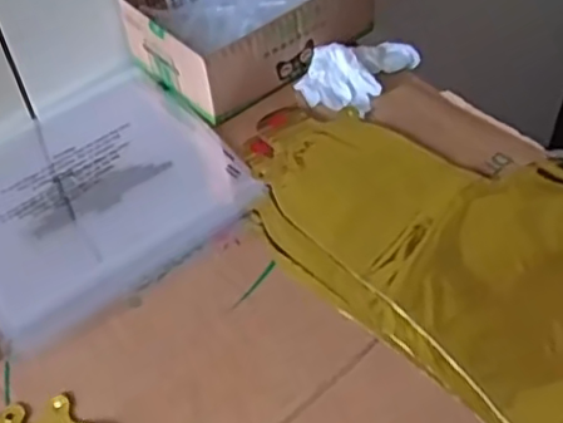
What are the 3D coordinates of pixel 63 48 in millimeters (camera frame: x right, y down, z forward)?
(-216, -161, 730)

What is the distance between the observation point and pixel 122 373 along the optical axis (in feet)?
1.577

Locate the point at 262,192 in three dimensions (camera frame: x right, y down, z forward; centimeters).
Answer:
(-1.4, -1.4, 56.0)

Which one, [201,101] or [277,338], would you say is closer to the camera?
[277,338]

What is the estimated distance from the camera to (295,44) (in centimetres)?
61.6

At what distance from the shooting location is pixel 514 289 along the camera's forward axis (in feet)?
1.633

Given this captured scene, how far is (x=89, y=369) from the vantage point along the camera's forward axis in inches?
19.02

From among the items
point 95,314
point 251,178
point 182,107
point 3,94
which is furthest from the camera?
point 3,94

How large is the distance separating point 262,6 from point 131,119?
146mm

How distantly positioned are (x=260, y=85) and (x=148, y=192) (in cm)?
12.8

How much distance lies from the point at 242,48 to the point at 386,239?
184mm

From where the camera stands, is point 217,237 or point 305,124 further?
point 305,124

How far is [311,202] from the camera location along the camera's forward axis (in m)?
0.554

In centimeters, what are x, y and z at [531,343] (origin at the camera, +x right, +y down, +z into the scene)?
(15.0, 7.9, 47.9)

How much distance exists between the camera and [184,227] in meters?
0.550

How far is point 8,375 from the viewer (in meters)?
0.481

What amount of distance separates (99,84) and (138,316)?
0.259 meters

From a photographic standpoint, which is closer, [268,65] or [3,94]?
[268,65]

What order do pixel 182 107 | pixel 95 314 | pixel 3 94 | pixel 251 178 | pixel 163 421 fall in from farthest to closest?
pixel 3 94, pixel 182 107, pixel 251 178, pixel 95 314, pixel 163 421

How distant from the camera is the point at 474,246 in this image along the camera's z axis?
1.705ft

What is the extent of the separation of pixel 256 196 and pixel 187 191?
0.176 ft

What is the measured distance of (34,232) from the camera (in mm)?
550

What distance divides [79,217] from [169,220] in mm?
69
